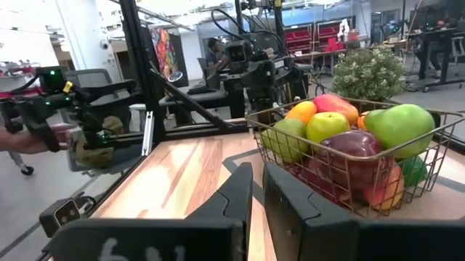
Ignoring left-right and up-down, how far ahead of the fingers along the gripper's axis is the dark red apple at (354, 142) (cm)? Reply in plain English.

Around 17.6 centimeters forward.

Ignoring left-right and up-down, how far ahead of the fingers along the gripper's axis is the orange fruit at (309, 112) (cm)? Reply in plain English.

Around 29.6 centimeters forward.

Ignoring left-right and up-down, how far ahead of the fingers along the gripper's axis is the green pear at (397, 124) (cm)? Reply in plain English.

Around 19.1 centimeters forward.

